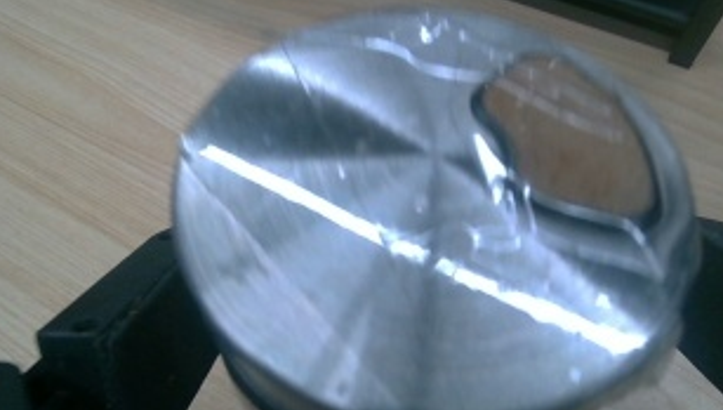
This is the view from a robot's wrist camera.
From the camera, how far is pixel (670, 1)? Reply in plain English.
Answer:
The camera is 9.0 inches from pixel (670, 1).
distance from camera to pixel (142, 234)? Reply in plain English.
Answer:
7.1 inches.
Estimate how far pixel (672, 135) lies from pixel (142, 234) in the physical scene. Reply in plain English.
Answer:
roughly 8.0 inches
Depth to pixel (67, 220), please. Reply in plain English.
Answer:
It's roughly 7.3 inches from the lens.
